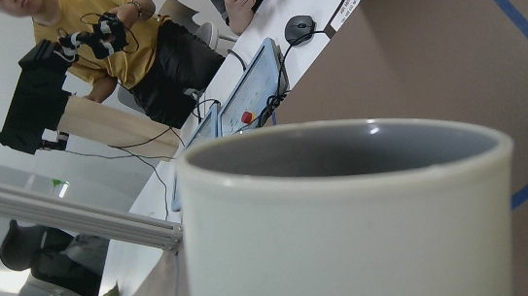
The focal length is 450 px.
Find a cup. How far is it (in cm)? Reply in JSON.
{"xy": [357, 228], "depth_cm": 9.1}
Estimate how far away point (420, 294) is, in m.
0.094
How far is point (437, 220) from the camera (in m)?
0.094
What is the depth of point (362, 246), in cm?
9.1
